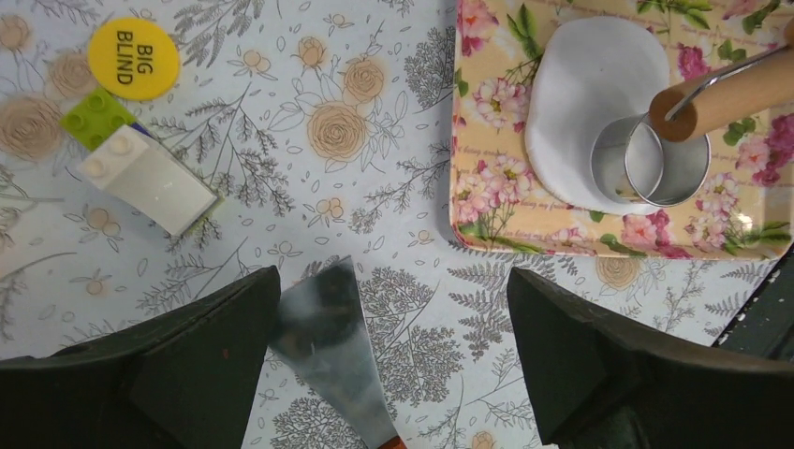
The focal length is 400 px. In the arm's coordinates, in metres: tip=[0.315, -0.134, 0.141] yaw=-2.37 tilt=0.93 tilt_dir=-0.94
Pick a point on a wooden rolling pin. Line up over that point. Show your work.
Wooden rolling pin: pixel (757, 89)
Spot straight below the gripper: (360, 264)
Gap right in the image ≈ 0.188 m
Gap up in the image ≈ 0.090 m
Image right, in the arm's axes = (cos(yaw), sin(yaw)) = (cos(-2.37), sin(-2.37)) = (-0.717, -0.697)
Image up, in the arm's axes = (-sin(yaw), cos(yaw)) = (0.697, -0.717)
Move = gap right × image right + gap up × image up = 0.188 × (-0.717, -0.697) + 0.090 × (0.697, -0.717) = (-0.072, -0.196) m
Goal = tip + move = (0.315, -0.134) + (-0.072, -0.196) = (0.243, -0.330) m
Length of the move = √((-0.072)² + (-0.196)²) = 0.209 m
Lined up before the move (within 0.02 m)? 0.209 ≥ 0.02, so no
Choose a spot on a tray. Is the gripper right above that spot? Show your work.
Tray: pixel (731, 224)
Spot straight below the gripper: (360, 264)
Gap right in the image ≈ 0.310 m
Gap up in the image ≈ 0.030 m
Image right, in the arm's axes = (cos(yaw), sin(yaw)) = (cos(-2.37), sin(-2.37)) = (-0.717, -0.697)
Image up, in the arm's axes = (-sin(yaw), cos(yaw)) = (0.697, -0.717)
Move = gap right × image right + gap up × image up = 0.310 × (-0.717, -0.697) + 0.030 × (0.697, -0.717) = (-0.201, -0.238) m
Goal = tip + move = (0.315, -0.134) + (-0.201, -0.238) = (0.114, -0.372) m
Length of the move = √((-0.201)² + (-0.238)²) = 0.312 m
Lined up (within 0.02 m)? 0.312 ≥ 0.02, so no
